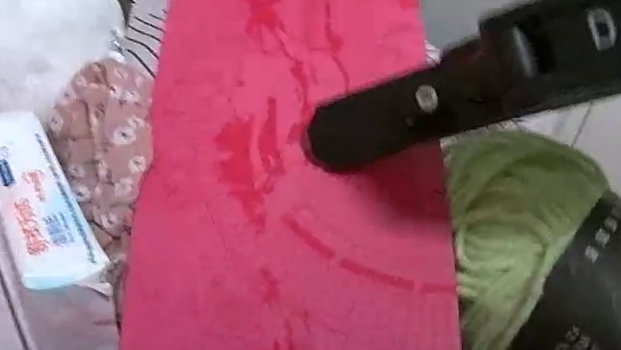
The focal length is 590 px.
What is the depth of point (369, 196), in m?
0.154
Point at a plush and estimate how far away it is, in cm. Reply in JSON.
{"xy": [29, 23], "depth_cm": 17.9}
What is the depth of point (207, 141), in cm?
16.8
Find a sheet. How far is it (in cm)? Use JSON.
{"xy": [274, 270], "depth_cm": 15.0}
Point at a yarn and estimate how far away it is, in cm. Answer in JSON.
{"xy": [511, 197], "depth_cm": 14.7}
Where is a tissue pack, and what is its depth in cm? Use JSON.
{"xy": [44, 214], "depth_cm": 14.7}
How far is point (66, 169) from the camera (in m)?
0.171
